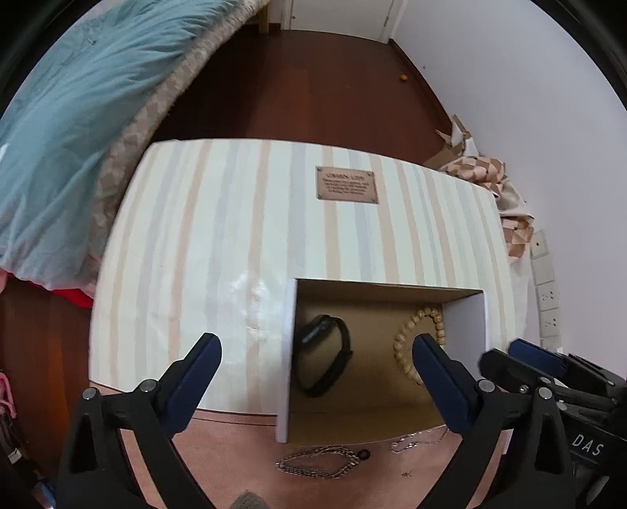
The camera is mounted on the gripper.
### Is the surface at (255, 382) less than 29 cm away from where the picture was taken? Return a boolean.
True

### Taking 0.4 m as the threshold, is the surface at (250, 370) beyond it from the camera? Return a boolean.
False

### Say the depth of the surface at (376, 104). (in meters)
Roughly 1.010 m

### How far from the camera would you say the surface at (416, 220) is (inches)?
Roughly 11.0 in

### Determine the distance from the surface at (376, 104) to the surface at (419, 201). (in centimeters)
Roughly 105.5 cm

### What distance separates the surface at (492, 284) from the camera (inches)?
Roughly 10.6 in

